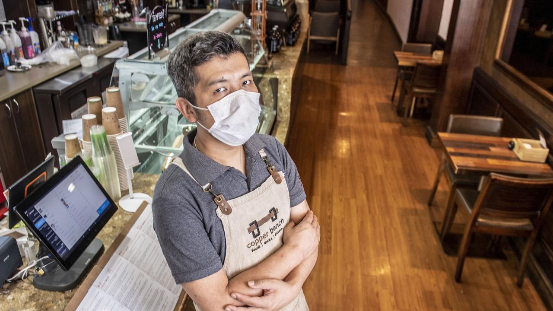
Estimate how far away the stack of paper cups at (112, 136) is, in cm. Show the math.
Opposite edges: (105, 107), (127, 189)
Physical size ≈ 38.8 cm
Size in the image = √((127 − 105)² + (189 − 107)²) = 85 px
Focal length ≈ 400 px
Depth = focal length × physical size / size in the image = 400 × 38.8 / 85 = 182.6 cm
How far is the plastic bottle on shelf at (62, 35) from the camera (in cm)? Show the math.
Opposite edges: (57, 20), (65, 47)
Physical size ≈ 32.1 cm
Size in the image = √((65 − 57)² + (47 − 20)²) = 28 px
Depth = focal length × physical size / size in the image = 400 × 32.1 / 28 = 458.6 cm
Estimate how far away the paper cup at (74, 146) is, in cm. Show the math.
Opposite edges: (71, 134), (72, 159)
Physical size ≈ 11.1 cm
Size in the image = √((72 − 71)² + (159 − 134)²) = 25 px
Depth = focal length × physical size / size in the image = 400 × 11.1 / 25 = 177.6 cm
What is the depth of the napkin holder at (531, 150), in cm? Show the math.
Opposite edges: (508, 146), (549, 151)
Physical size ≈ 30.0 cm
Size in the image = √((549 − 508)² + (151 − 146)²) = 41 px
Depth = focal length × physical size / size in the image = 400 × 30.0 / 41 = 292.7 cm
